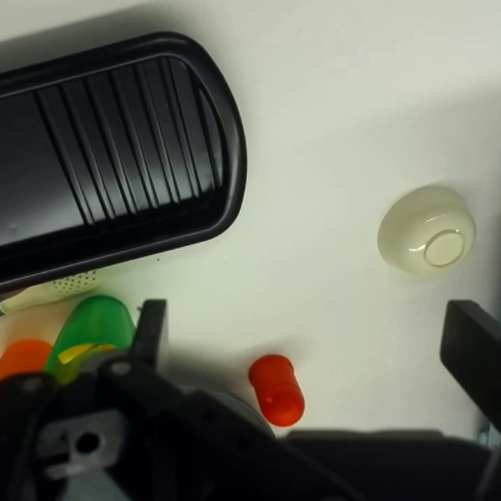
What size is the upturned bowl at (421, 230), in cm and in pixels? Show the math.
Physical span ≈ 7.0 cm
Opposite edges: (407, 194), (443, 269)
Apparent span = √((443 - 407)² + (269 - 194)²) = 83 px
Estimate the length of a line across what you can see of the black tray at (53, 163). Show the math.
Physical span ≈ 15.2 cm
Opposite edges: (30, 66), (83, 271)
Apparent span = √((83 - 30)² + (271 - 66)²) = 212 px
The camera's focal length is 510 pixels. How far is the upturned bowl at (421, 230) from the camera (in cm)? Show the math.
Depth = focal length × physical span / apparent span = 510 × 7.0 / 83 = 43.0 cm
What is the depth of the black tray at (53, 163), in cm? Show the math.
Depth = focal length × physical span / apparent span = 510 × 15.2 / 212 = 36.6 cm
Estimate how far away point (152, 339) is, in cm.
13.0
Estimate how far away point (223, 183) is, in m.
0.379
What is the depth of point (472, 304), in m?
0.149
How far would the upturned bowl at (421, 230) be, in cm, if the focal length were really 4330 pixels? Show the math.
Depth = focal length × physical span / apparent span = 4330 × 7.0 / 83 = 365.2 cm
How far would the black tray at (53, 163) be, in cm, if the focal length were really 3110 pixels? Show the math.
Depth = focal length × physical span / apparent span = 3110 × 15.2 / 212 = 223.0 cm
